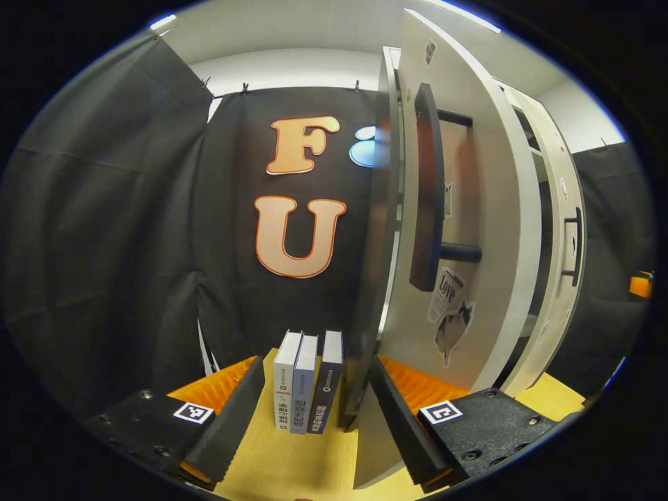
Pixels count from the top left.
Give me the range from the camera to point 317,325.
29.5 inches from the camera.
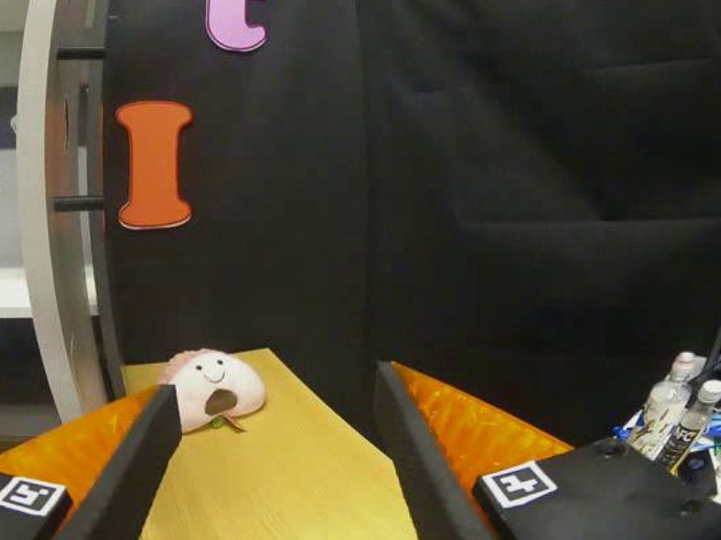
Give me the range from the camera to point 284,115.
40.8 inches from the camera.
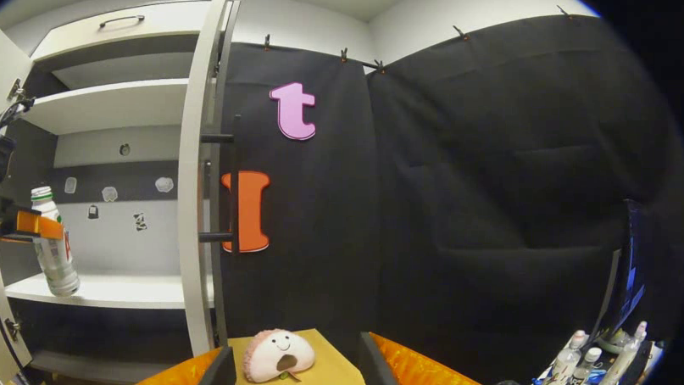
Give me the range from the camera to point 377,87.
54.0 inches from the camera.
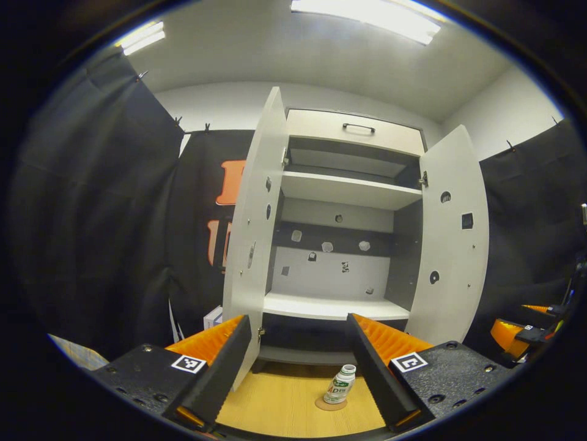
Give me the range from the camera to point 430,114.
71.6 inches from the camera.
